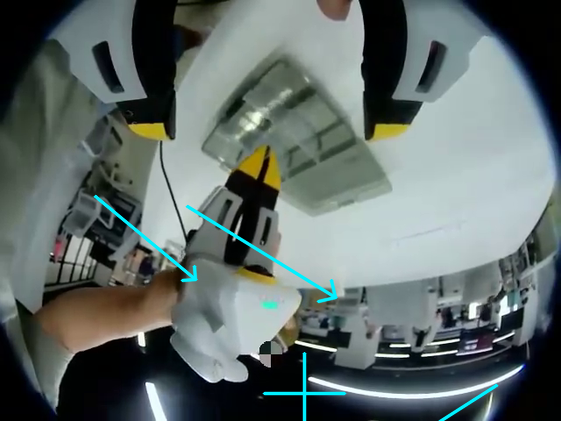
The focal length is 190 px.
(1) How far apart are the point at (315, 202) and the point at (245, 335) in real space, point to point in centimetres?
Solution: 28 cm
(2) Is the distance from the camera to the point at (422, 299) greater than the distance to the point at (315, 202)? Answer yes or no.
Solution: Yes
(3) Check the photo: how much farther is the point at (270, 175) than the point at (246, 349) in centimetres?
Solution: 9 cm
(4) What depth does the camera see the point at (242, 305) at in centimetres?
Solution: 9 cm
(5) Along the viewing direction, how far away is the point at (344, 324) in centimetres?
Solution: 345 cm
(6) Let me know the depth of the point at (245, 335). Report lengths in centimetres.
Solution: 9 cm
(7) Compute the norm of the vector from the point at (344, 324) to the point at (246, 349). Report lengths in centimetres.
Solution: 441 cm
